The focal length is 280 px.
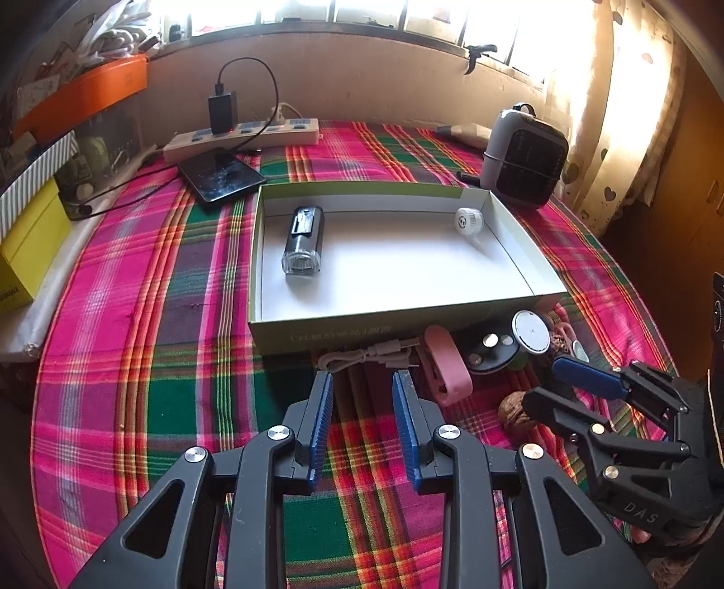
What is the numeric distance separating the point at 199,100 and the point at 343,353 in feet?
1.825

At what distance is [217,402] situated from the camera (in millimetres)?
141

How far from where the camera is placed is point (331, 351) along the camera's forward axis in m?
0.170

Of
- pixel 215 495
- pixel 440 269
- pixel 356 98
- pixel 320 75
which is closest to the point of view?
pixel 215 495

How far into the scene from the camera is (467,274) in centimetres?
22.8

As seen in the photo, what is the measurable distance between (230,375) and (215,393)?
0.015m

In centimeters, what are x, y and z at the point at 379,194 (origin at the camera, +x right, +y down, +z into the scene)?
(1.7, -10.8, 24.9)

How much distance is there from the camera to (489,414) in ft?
0.515

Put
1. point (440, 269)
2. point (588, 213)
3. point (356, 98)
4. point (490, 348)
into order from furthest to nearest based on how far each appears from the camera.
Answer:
point (588, 213) > point (356, 98) > point (440, 269) > point (490, 348)

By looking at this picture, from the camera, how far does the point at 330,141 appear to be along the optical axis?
0.382m

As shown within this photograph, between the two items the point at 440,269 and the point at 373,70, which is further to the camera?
the point at 373,70

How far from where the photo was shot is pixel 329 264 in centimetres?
21.4

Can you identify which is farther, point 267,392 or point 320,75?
point 320,75

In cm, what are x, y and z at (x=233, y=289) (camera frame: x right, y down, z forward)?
(-9.5, -1.4, 19.0)

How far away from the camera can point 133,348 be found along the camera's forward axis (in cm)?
14.9

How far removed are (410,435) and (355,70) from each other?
59.7cm

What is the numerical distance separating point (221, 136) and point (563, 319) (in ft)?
1.626

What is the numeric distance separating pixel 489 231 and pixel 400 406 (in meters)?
0.250

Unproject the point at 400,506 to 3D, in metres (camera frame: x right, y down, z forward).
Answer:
(0.021, 0.105, 0.120)

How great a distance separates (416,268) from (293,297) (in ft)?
0.333

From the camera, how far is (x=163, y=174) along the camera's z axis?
29.4 centimetres

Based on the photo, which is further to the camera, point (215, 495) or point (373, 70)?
point (373, 70)

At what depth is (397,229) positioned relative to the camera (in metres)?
0.251
